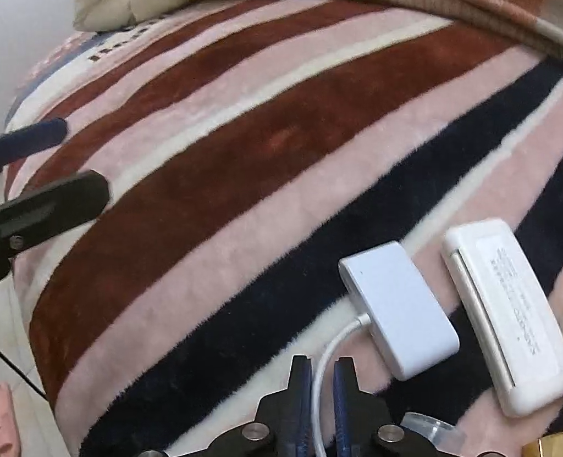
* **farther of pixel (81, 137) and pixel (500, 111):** pixel (81, 137)
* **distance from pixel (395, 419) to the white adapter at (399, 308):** 0.042 metres
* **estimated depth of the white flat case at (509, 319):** 0.102 metres
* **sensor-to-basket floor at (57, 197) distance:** not found
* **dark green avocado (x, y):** dark green avocado not visible
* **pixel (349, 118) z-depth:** 0.202 metres
